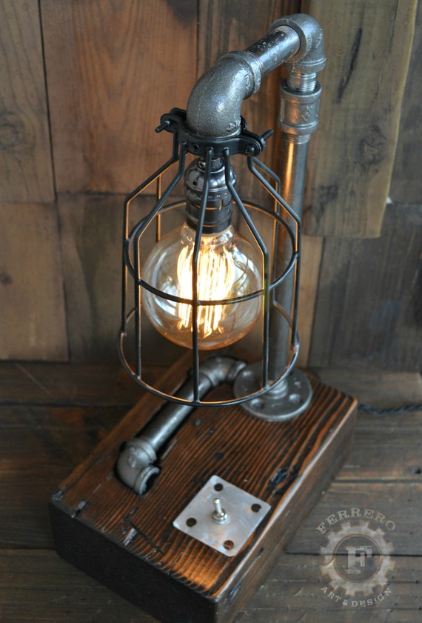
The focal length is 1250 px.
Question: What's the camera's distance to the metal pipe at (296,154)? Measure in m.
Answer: 1.129 m.

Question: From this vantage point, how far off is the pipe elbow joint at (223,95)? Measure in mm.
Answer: 964 mm.

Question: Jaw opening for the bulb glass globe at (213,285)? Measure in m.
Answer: 0.097 m.

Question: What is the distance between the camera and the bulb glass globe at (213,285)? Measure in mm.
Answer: 1068 mm.

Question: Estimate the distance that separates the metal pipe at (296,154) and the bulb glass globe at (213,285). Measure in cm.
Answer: 15.3 cm.

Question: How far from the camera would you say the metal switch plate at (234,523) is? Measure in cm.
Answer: 117.8 cm.

